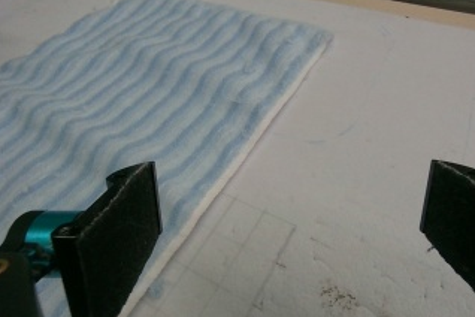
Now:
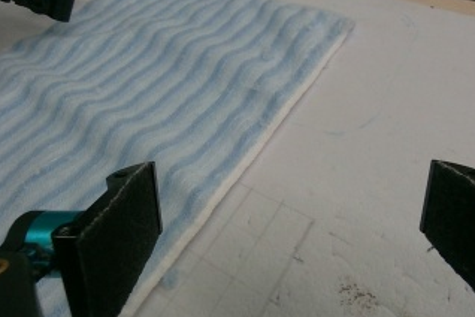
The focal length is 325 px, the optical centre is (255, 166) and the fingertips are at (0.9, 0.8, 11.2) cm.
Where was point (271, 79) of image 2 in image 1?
[252, 92]
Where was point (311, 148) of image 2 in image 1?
[292, 157]
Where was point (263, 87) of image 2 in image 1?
[245, 100]
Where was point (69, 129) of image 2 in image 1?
[57, 147]
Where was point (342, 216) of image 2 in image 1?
[323, 221]
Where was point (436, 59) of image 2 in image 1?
[412, 67]
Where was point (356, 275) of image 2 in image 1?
[336, 278]
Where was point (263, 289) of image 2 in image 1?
[247, 295]
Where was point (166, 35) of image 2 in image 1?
[151, 52]
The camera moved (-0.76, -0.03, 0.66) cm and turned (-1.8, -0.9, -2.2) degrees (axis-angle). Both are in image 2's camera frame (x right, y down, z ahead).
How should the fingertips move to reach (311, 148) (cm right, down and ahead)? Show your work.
Match in image 1: (292, 157)
Lens distortion: small
With the camera's turn undone = (292, 157) rotated by (1.8, 0.9, 2.2) degrees = (298, 148)
Shift in x = 298 - 311 = -13 px
Pixels from centre = 298 - 255 = 43 px
Depth = (focal length · move right - pixels from centre · move ahead) / shift = (325 · (-0.76) - 43 · 0.66) / (-13) = (-247 - 28.38) / (-13) = -275.38 / (-13) = 21.2 cm
Right of the camera = (x - centre x) · depth / focal length = (311 - 255) · 21.2 / 325 = 3.7 cm
Down from the camera = (y - centre y) · depth / focal length = (148 - 166) · 21.2 / 325 = -1.2 cm
From the fingertips = (right, down, depth) - fingertips = (3.7, -1.2, 21.2) - (0.9, 0.8, 11.2) = (2.8, -2.0, 10.0) cm
Is that point where the fingertips would close? no
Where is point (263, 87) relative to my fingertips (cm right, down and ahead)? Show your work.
Match in image 1: (245, 100)
Lens distortion: small
With the camera's turn undone = (245, 100) rotated by (1.8, 0.9, 2.2) degrees = (253, 89)
Shift in x = 253 - 263 = -10 px
Pixels from centre = 253 - 255 = -2 px
Depth = (focal length · move right - pixels from centre · move ahead) / shift = (325 · (-0.76) - (-2) · 0.66) / (-10) = (-247 - (-1.32)) / (-10) = -245.68 / (-10) = 24.6 cm
Right of the camera = (x - centre x) · depth / focal length = (263 - 255) · 24.6 / 325 = 0.6 cm
Down from the camera = (y - centre y) · depth / focal length = (87 - 166) · 24.6 / 325 = -6.0 cm
From the fingertips = (right, down, depth) - fingertips = (0.6, -6.0, 24.6) - (0.9, 0.8, 11.2) = (-0.3, -6.8, 13.4) cm
Is that point where the fingertips would close? no
